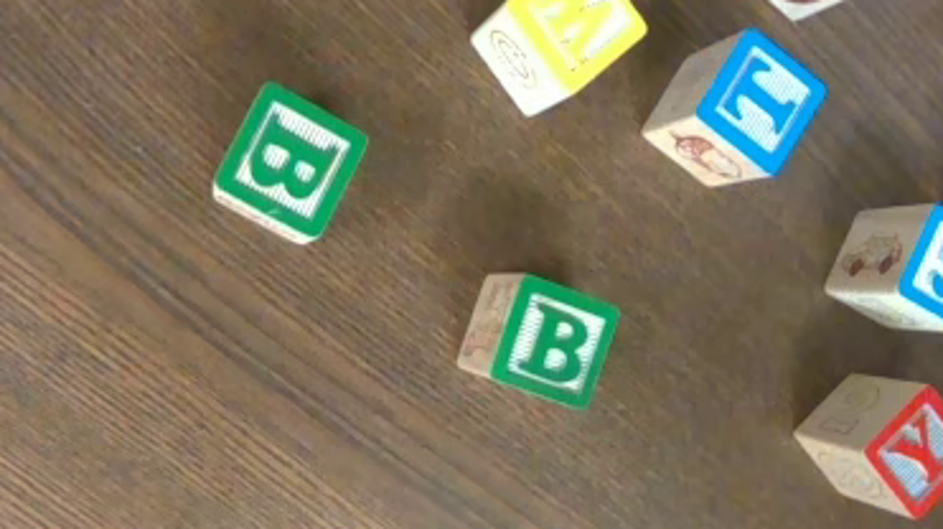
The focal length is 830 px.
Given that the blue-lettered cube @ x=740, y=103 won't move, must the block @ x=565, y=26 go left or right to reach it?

Right

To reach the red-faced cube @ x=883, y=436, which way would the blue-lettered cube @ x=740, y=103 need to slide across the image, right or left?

Right

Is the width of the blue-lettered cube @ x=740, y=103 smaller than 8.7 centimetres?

Yes

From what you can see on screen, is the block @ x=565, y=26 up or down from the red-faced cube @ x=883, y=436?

Up

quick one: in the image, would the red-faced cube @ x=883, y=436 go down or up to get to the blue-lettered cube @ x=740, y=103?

Up

